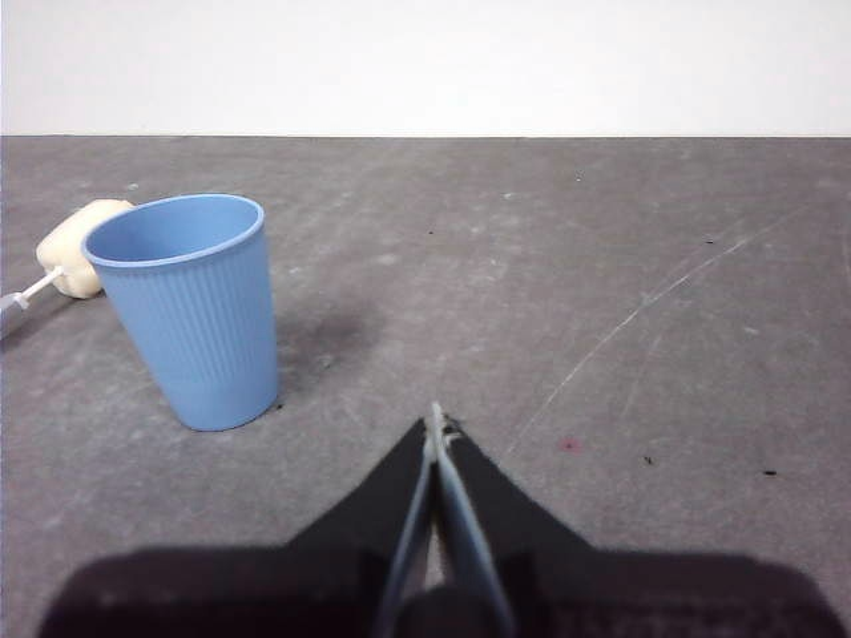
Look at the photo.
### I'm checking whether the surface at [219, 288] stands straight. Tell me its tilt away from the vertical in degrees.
3

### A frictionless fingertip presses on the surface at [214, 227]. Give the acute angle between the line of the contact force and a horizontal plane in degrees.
2

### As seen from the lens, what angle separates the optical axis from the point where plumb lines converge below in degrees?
57

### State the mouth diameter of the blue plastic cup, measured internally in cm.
7.1

